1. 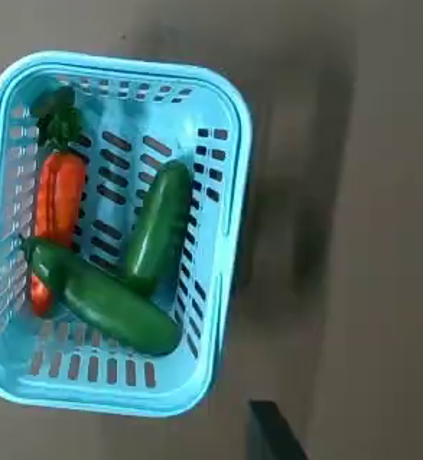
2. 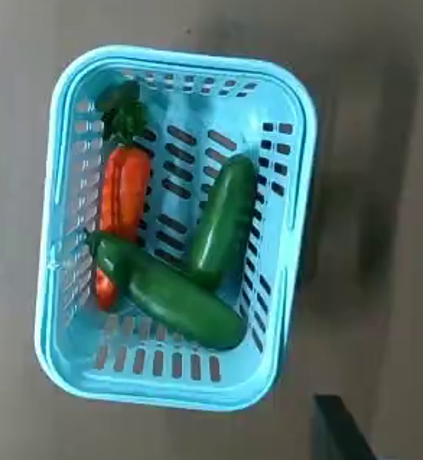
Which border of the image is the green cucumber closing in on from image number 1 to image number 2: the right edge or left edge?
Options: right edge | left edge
right edge
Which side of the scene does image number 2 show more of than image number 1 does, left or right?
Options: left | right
left
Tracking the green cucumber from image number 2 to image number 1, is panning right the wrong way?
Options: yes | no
yes
